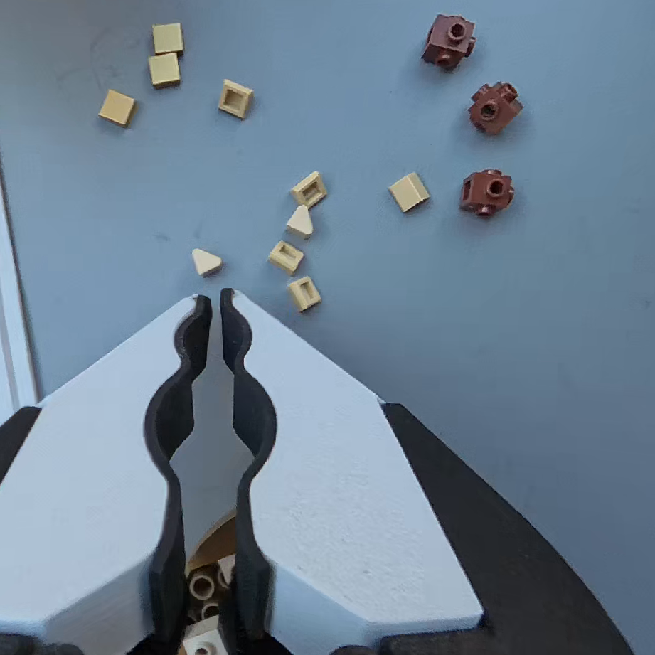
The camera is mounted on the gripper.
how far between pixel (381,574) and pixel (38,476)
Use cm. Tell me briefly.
Around 4.9 cm, point to point.
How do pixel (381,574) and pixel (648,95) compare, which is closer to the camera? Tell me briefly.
Pixel (381,574).
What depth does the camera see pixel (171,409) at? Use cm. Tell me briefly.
Around 9.7 cm.
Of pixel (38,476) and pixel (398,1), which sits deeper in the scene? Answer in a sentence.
Pixel (398,1) is the more distant one.
